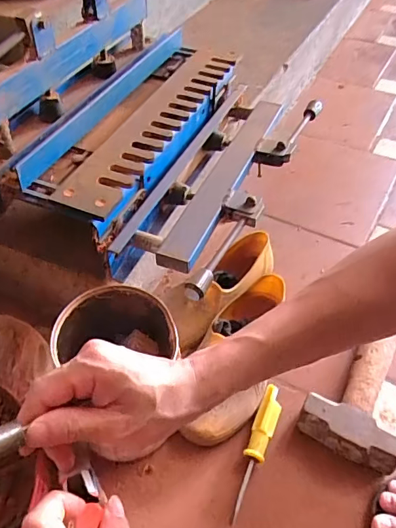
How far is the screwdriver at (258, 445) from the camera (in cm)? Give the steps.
Opposite edges: (276, 387), (231, 524)
Real size across the line of sight ~ 17.1 cm
Size in the image = sqrt((276 - 231)**2 + (524 - 387)**2) = 144 px
Focal length ~ 450 px
Distance = focal length * real size / size in the image = 450 * 17.1 / 144 = 53.4 cm
